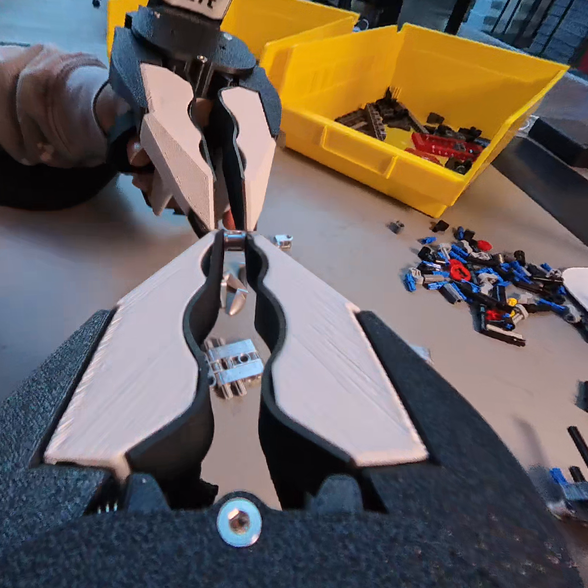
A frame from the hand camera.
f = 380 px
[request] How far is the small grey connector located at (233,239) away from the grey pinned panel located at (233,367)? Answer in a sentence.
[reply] The distance separating the small grey connector located at (233,239) and the grey pinned panel located at (233,367) is roughly 0.104 m.
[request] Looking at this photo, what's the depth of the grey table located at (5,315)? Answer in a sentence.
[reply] The picture puts the grey table located at (5,315) at a depth of 0.213 m.
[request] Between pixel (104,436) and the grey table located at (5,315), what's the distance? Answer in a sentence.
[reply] The distance from pixel (104,436) to the grey table located at (5,315) is 0.208 m.
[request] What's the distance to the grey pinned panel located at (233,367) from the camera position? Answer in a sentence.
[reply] The camera's distance to the grey pinned panel located at (233,367) comes out to 0.222 m.
